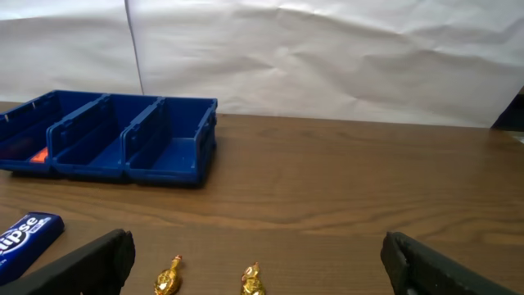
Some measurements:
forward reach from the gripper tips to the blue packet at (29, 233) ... 0.119 m.
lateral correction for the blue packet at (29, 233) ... Left.
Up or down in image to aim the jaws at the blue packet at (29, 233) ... Down.
